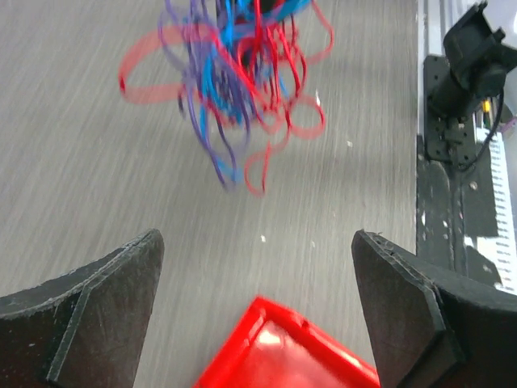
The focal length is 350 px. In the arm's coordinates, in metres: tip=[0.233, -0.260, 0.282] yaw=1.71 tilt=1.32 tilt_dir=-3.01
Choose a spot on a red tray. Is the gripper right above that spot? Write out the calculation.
Red tray: at (280, 353)
Spot straight below the gripper: (258, 310)
Gap right in the image ~ 0.025 m
Gap up in the image ~ -0.040 m
Image right, in the arm's axes = (cos(yaw), sin(yaw)) = (cos(1.71), sin(1.71)) = (-0.139, 0.990)
Image up, in the arm's axes = (-sin(yaw), cos(yaw)) = (-0.990, -0.139)
Move = gap right * image right + gap up * image up = 0.025 * (-0.139, 0.990) + (-0.040) * (-0.990, -0.139) = (0.036, 0.030) m
Goal = tip + move = (0.233, -0.260) + (0.036, 0.030) = (0.269, -0.230) m
Distance to move = sqrt(0.036**2 + 0.030**2) = 0.047 m
Lined up (within 0.02 m)? 0.047 >= 0.02, so no
